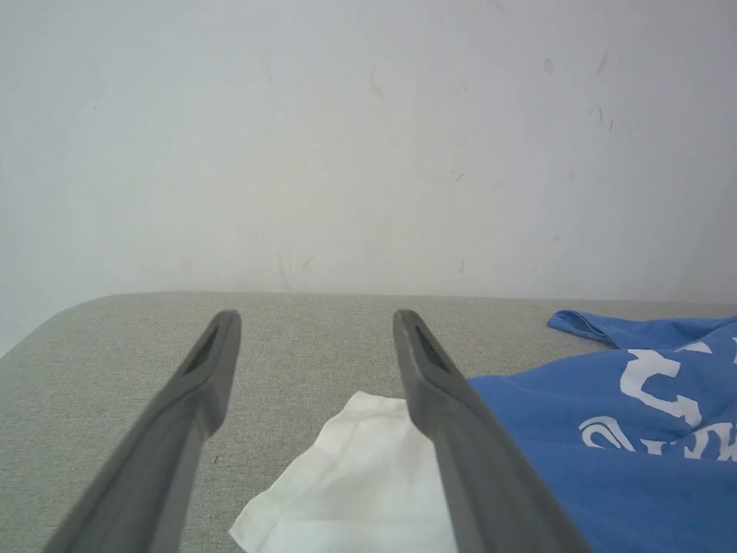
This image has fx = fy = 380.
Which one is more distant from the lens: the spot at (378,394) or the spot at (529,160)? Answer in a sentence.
It would be the spot at (529,160).
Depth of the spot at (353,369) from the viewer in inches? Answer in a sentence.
It's roughly 12.2 inches from the lens.
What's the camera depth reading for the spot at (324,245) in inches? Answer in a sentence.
The depth is 21.4 inches.
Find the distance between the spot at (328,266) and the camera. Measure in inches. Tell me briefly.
Close to 22.1 inches.
